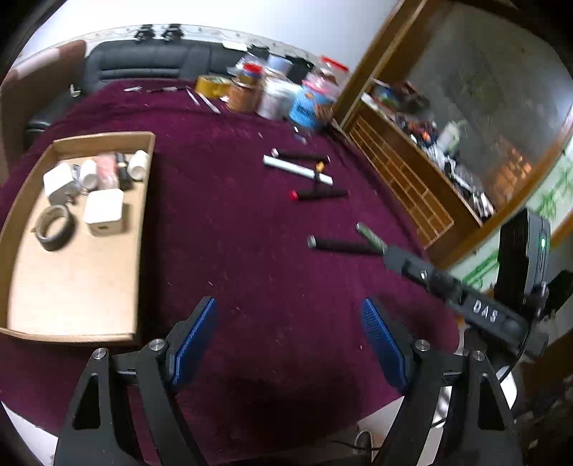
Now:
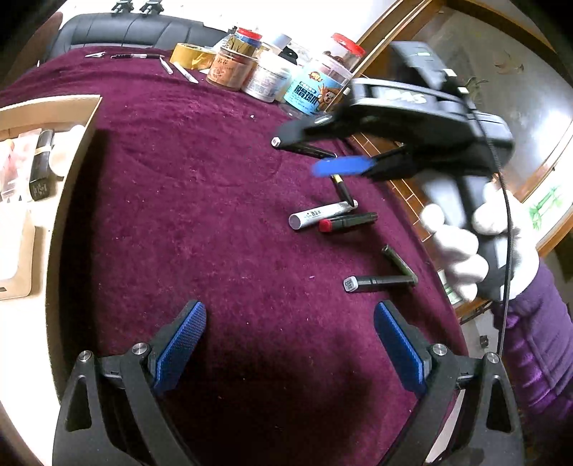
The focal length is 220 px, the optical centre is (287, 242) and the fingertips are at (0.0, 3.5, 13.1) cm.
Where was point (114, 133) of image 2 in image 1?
[163, 156]
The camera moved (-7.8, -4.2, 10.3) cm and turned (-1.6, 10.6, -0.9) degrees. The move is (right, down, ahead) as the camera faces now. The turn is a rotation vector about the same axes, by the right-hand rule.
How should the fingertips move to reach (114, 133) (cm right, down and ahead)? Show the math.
In image 1: (163, 156)
Lens distortion: too large to triangulate
Estimated depth ≈ 14.3 cm
Right of the camera ≈ -16.7 cm
Down from the camera ≈ -10.5 cm
From the fingertips = (right, down, depth) - fingertips = (-16.7, -10.5, 14.3) - (0.0, 3.5, 13.1) = (-16.7, -14.0, 1.2) cm
Is that point where the fingertips would close? no
